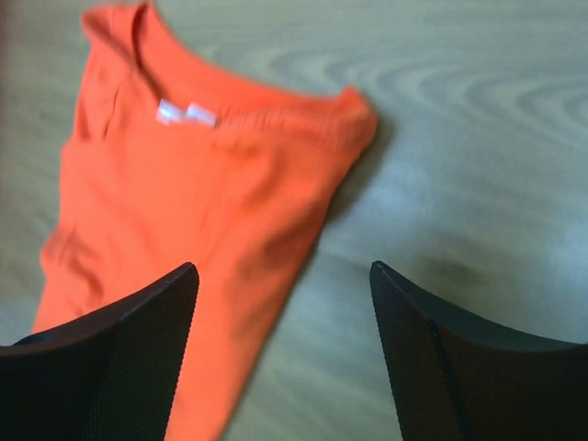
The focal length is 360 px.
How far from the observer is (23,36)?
0.340 metres

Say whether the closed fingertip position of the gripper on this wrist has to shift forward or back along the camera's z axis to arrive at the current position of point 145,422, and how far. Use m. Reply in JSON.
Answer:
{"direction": "back", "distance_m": 0.051}

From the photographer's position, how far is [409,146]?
0.166 metres

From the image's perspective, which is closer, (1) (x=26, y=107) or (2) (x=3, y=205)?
(1) (x=26, y=107)

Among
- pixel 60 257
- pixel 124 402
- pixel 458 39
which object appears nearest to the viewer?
pixel 124 402

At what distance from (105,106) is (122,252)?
0.352 feet

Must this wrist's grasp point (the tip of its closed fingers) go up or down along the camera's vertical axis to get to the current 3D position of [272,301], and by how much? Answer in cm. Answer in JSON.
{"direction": "down", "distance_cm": 2.4}

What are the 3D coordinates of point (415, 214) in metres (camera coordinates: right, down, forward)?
(0.055, -0.004, 0.166)

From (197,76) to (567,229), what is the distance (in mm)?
208

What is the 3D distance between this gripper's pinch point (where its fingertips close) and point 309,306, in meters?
0.057

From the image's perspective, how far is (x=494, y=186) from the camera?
14.9cm

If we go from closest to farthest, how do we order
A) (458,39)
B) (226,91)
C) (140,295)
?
1. (140,295)
2. (458,39)
3. (226,91)

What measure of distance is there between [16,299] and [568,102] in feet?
1.603

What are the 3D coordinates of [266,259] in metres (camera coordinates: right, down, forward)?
(-0.015, 0.019, 0.188)

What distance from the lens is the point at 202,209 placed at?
0.222m

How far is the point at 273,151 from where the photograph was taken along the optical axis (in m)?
0.176

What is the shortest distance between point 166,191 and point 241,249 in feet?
0.268

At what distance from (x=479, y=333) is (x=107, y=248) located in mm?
262

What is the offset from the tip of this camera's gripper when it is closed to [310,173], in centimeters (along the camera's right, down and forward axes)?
(1.3, -4.3, 2.3)

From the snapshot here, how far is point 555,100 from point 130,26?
259mm

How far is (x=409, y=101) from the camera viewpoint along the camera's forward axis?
16.5 cm

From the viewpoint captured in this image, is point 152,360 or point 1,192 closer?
point 152,360

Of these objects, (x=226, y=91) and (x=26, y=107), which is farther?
(x=26, y=107)

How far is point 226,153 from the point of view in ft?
0.670

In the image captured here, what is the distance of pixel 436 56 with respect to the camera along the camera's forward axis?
157 millimetres

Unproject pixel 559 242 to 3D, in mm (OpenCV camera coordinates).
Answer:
(102, 8, 139)

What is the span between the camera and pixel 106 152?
0.256 metres
